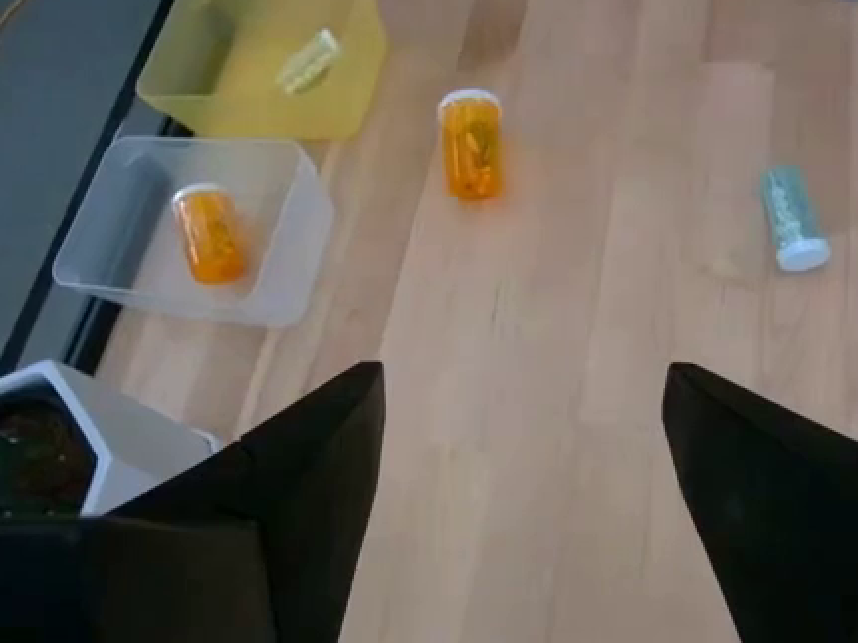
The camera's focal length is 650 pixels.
Question: Would the orange pill bottle at [468, 112] make it through a 10cm-wide passage? Answer yes or no.
Answer: yes

Question: Along its longest axis, how long is the orange pill bottle at [468, 112], in cm? Answer in a sentence.
Answer: The true length of the orange pill bottle at [468, 112], not its pixel size, is 7.8cm.

Question: I want to know how far the orange pill bottle at [468, 112] is from the camera. Measure in cm. Answer in a sentence.
Answer: The depth at the orange pill bottle at [468, 112] is 45.5cm.

Question: What's the as-the-crow-flies distance from the yellow bin at [265, 62] to the small teal cylindrical bottle at [801, 241], in cm? Answer in a sentence.
Answer: The distance separating the yellow bin at [265, 62] and the small teal cylindrical bottle at [801, 241] is roughly 47.0cm.

